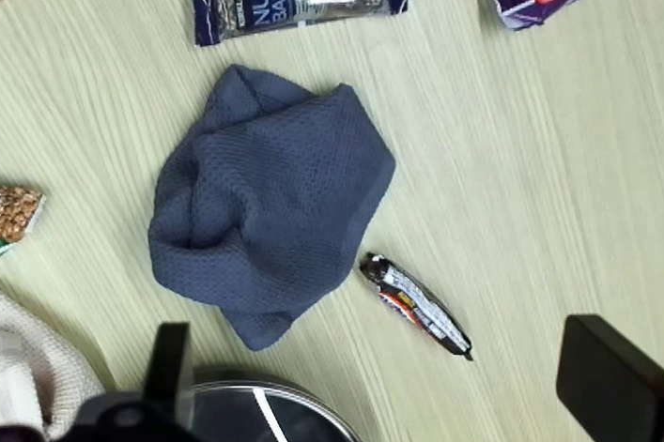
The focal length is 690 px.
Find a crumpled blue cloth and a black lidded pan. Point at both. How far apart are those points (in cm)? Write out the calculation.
Crumpled blue cloth: at (279, 193), depth ≈ 52.5 cm
Black lidded pan: at (270, 435), depth ≈ 63.7 cm
Gap across the image ≈ 21.0 cm
Depth gap = 63.7 − 52.5 = 11.2 cm
Distance = √(gap across the image² + depth gap²) = √(21.0² + 11.2²) = 23.8 cm
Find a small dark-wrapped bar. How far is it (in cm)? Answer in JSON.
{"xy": [418, 308], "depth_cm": 59.9}
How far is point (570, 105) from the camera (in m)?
0.596
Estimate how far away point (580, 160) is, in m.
0.615
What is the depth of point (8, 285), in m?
0.550
